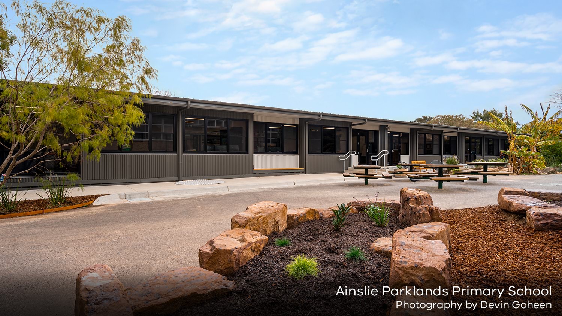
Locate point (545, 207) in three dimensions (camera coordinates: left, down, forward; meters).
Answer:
(-3.51, 0.65, 4.43)

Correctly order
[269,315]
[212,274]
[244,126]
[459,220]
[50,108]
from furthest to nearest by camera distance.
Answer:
[244,126] → [50,108] → [459,220] → [212,274] → [269,315]

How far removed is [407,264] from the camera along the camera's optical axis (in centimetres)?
238

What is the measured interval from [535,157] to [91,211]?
22480mm

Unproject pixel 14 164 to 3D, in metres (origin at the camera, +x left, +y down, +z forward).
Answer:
(6.61, 0.15, 8.29)

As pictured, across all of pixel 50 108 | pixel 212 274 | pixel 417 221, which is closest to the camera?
pixel 212 274

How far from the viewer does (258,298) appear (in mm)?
2443

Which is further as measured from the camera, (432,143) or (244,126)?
(432,143)

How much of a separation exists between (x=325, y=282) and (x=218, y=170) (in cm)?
1292

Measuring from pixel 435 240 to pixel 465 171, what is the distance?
1487 centimetres

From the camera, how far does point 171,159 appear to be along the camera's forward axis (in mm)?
13977

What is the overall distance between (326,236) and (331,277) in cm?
121

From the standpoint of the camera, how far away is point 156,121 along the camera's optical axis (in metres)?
13.7

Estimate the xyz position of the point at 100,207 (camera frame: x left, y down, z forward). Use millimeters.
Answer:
(4376, 1213, 8102)

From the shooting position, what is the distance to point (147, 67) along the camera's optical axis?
9.70 m

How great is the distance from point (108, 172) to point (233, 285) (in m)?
11.7

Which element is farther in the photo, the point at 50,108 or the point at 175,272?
the point at 50,108

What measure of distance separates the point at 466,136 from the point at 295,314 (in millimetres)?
31546

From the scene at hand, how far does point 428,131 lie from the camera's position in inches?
1027

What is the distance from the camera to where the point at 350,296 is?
242cm

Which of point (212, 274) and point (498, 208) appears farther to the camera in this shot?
point (498, 208)

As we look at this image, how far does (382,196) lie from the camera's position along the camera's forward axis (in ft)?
31.8

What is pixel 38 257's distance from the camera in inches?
165
